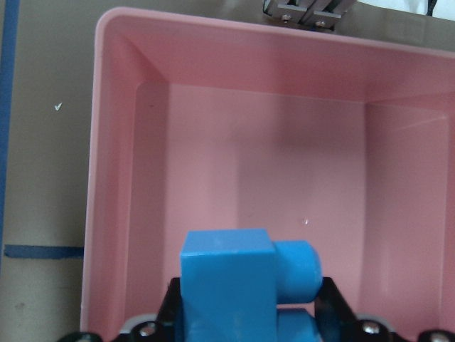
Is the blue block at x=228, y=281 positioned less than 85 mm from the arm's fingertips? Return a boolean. True
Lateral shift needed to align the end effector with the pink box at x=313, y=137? Maybe 64 mm right.
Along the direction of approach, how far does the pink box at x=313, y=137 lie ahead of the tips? Approx. 152 mm.
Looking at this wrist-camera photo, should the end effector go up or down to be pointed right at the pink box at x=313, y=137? Up, in the image.
